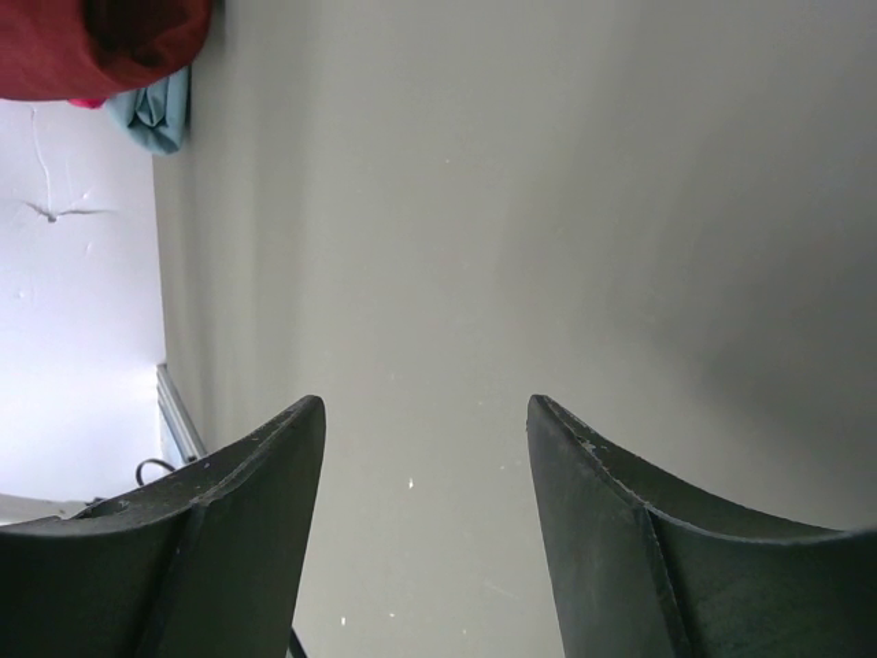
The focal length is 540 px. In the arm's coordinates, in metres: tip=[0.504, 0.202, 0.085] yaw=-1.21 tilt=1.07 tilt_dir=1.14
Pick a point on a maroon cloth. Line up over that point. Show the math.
Maroon cloth: pixel (65, 48)
Going straight down, the gripper lands at: (565, 371)
Gap right in the picture ≈ -0.355 m
Gap up in the picture ≈ 0.166 m
Picture right, in the arm's axes = (cos(yaw), sin(yaw)) = (cos(-1.21), sin(-1.21)) = (0.353, -0.936)
Picture up, in the arm's axes = (-sin(yaw), cos(yaw)) = (0.936, 0.353)
Move = gap right * picture right + gap up * picture up = -0.355 * (0.353, -0.936) + 0.166 * (0.936, 0.353) = (0.030, 0.391) m
New position = tip + move = (0.504, 0.202) + (0.030, 0.391) = (0.534, 0.593) m
Distance to move = sqrt(0.030^2 + 0.391^2) = 0.392 m
Already lined up (within 0.02 m)? 0.392 >= 0.02, so no
